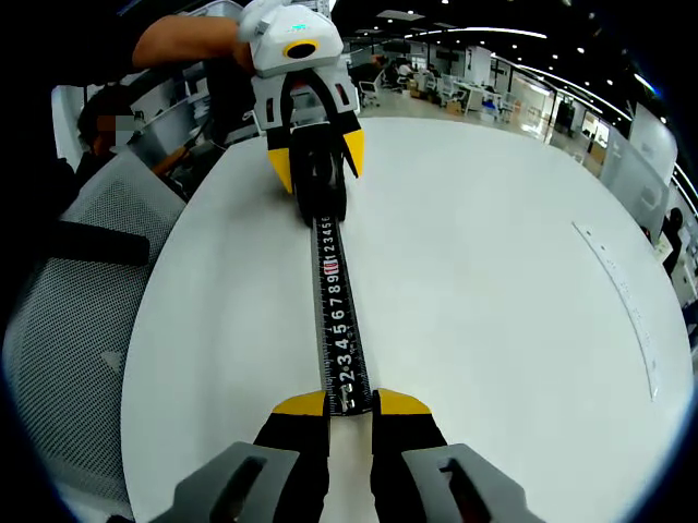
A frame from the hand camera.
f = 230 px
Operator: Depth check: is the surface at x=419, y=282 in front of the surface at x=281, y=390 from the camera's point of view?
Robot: no
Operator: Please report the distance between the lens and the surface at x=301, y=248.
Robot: Estimated at 21 cm.
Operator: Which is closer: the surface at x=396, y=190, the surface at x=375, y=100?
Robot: That's the surface at x=396, y=190.
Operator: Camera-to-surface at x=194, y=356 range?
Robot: 15 cm or so.
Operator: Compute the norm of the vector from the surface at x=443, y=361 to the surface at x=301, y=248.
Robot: Around 15 cm, point to point.
